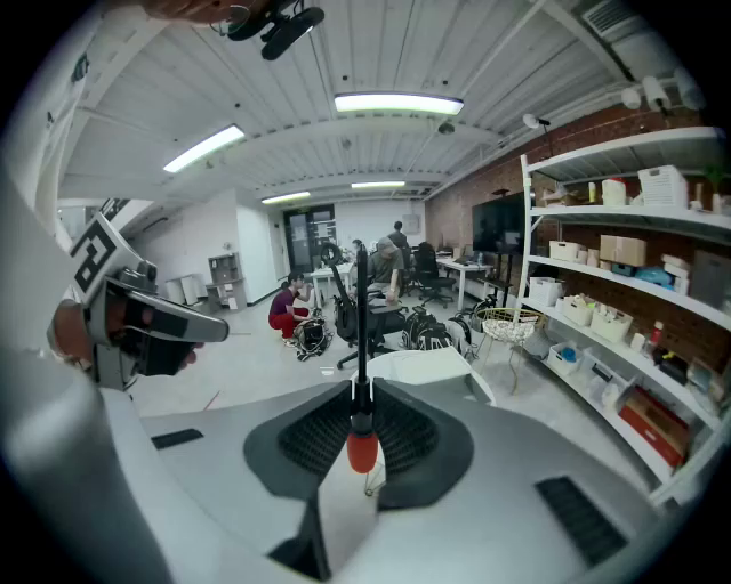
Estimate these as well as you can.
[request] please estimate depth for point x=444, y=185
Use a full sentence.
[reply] From the viewpoint of this photo, point x=444, y=185 is 3.32 m away.
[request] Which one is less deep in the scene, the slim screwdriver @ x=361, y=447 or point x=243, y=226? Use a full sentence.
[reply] Between point x=243, y=226 and the slim screwdriver @ x=361, y=447, the nearer to the camera turns out to be the slim screwdriver @ x=361, y=447.
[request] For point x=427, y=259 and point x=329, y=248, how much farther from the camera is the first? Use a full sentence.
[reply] Along the optical axis, point x=427, y=259 lies beyond point x=329, y=248 by 1.78 m.
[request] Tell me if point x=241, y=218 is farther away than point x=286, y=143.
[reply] yes
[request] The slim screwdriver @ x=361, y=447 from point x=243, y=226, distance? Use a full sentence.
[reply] The slim screwdriver @ x=361, y=447 and point x=243, y=226 sit about 4.32 m from each other.
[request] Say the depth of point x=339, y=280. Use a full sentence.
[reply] Relative to the camera, point x=339, y=280 sits at a depth of 1.17 m.
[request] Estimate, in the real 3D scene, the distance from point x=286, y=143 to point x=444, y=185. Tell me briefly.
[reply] As the crow flies, point x=286, y=143 to point x=444, y=185 is 3.29 m.
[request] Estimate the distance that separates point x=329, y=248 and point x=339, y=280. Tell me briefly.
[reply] Point x=329, y=248 and point x=339, y=280 are 0.29 m apart.
